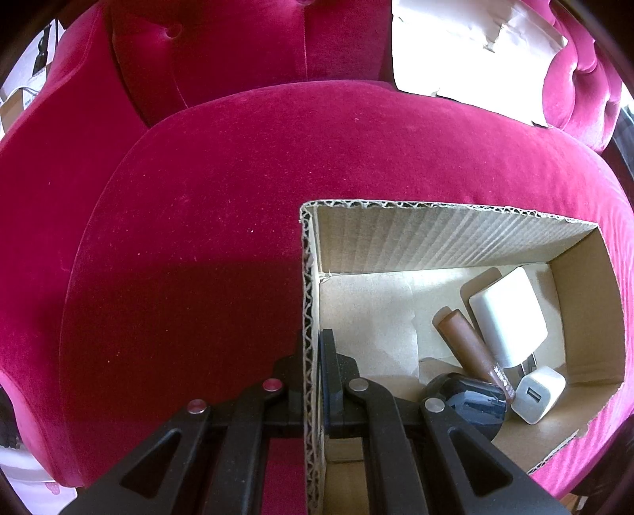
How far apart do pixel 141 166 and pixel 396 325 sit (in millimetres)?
293

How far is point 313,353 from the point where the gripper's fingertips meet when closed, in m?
0.060

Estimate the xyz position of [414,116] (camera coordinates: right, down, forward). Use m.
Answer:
(0.104, -0.161, 0.199)

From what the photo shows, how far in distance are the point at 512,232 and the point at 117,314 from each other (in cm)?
26.4

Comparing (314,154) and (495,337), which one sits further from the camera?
(314,154)

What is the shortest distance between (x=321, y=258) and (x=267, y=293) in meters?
0.041

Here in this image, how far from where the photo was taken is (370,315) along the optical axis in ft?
0.433

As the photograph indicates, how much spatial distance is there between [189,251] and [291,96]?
20.7 centimetres

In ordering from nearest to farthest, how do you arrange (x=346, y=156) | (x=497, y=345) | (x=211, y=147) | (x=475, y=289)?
(x=497, y=345) < (x=475, y=289) < (x=346, y=156) < (x=211, y=147)

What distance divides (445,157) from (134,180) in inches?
12.32

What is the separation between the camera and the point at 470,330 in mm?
113

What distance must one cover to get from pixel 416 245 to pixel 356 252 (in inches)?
1.18

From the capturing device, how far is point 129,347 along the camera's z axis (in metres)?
0.132

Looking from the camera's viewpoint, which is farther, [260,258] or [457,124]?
[457,124]

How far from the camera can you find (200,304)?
0.464ft

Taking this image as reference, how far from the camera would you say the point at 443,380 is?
0.319 ft

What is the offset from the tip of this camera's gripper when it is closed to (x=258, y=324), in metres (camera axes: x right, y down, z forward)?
(-0.031, -0.005, 0.004)

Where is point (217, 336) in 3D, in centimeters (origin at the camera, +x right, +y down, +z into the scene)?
(-5.7, 3.8, 13.3)

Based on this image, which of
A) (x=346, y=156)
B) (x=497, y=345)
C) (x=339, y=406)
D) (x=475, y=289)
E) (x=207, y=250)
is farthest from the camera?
(x=346, y=156)

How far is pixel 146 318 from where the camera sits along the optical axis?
14.0 cm

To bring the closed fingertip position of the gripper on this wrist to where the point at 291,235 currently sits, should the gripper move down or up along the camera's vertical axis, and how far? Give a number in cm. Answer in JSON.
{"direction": "up", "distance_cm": 5.9}

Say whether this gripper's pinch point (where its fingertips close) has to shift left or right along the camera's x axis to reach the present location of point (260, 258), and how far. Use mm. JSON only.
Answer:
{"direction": "left", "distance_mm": 33}

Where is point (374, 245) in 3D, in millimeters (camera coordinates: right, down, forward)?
(28, -13, 109)

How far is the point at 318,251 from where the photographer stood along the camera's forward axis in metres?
0.113

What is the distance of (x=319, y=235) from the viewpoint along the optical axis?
100 millimetres

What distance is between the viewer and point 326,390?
7.4 centimetres

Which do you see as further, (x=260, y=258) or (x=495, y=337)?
(x=260, y=258)
